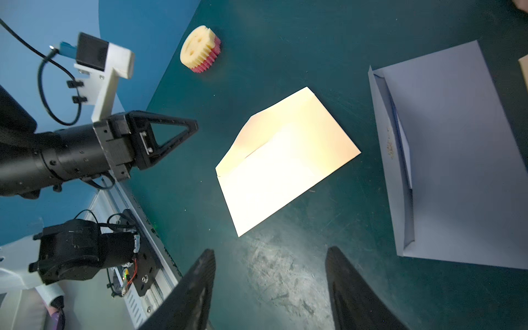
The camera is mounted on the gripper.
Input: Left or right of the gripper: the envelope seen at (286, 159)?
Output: Right.
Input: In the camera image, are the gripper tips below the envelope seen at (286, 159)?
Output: Yes.
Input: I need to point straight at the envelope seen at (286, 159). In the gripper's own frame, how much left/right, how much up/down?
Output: 3.3 cm to the right, 4.9 cm down.
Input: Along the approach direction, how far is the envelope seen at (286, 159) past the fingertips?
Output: 19.8 cm.
